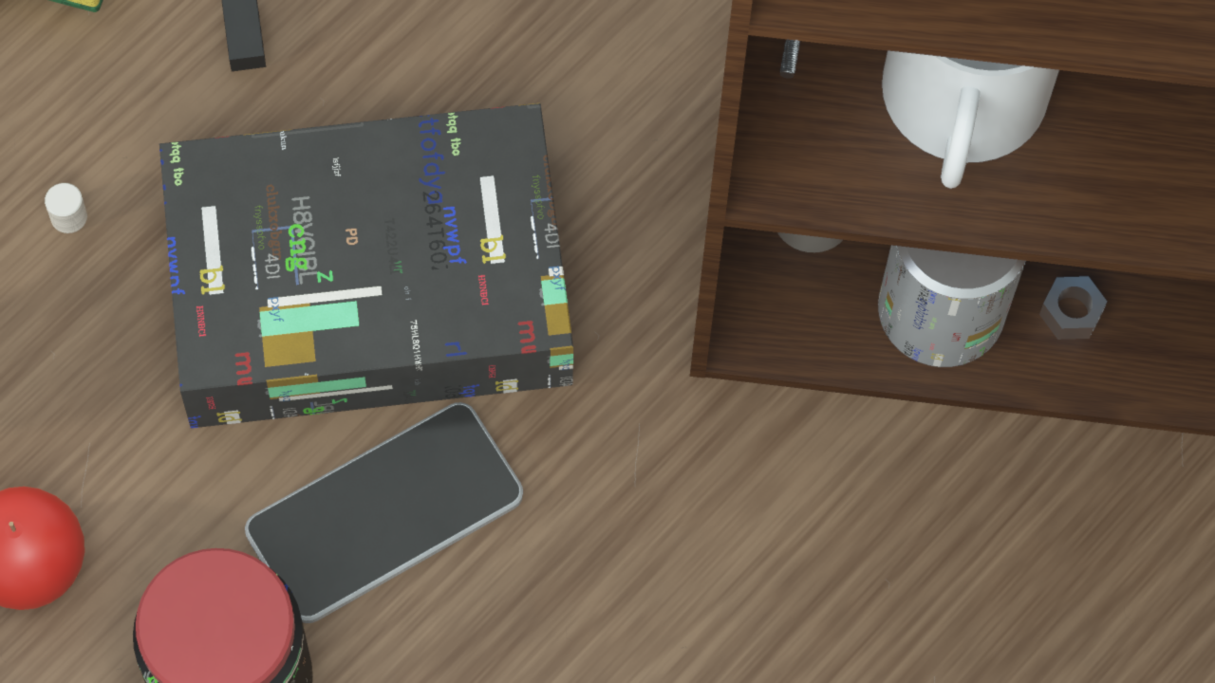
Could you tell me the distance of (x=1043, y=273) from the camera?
1919mm

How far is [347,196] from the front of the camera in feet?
6.146

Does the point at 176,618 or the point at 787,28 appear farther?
the point at 176,618

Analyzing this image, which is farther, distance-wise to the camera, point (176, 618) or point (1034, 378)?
point (1034, 378)

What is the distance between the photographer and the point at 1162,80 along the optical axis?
4.911ft

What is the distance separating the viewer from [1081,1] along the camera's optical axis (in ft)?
4.931

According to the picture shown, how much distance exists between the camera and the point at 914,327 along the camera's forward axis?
185.3 cm

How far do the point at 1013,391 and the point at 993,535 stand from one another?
0.284 ft

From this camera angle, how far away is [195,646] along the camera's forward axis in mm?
1716

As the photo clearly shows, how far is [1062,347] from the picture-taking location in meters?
1.901

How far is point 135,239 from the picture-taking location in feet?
6.320

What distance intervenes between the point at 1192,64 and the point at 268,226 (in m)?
0.595

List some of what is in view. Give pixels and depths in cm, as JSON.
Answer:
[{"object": "block", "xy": [243, 34], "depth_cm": 196.0}, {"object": "box", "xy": [364, 266], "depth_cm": 185.7}]

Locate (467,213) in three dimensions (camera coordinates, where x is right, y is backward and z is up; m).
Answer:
(-0.080, -1.871, 0.073)

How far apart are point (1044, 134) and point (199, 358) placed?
0.487 meters

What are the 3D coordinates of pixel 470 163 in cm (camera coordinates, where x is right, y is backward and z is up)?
(-7.9, -188.3, 10.2)

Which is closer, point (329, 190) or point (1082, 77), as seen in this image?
point (1082, 77)

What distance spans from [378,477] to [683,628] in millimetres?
194
